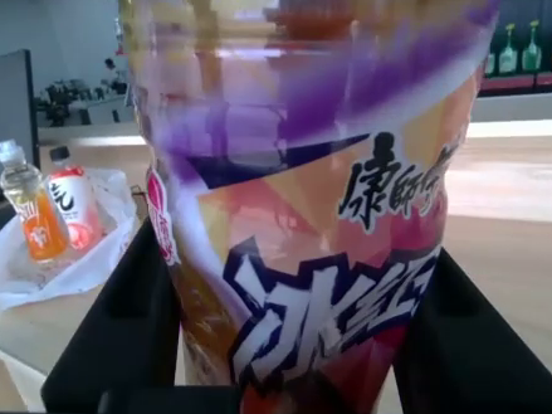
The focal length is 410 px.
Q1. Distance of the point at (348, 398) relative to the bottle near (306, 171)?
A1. 5.2 cm

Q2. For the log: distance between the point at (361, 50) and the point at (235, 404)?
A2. 5.3 cm

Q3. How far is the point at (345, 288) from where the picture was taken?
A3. 7.3 cm

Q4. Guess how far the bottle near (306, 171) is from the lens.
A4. 6.3 cm

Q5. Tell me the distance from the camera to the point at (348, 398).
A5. 8.8 cm

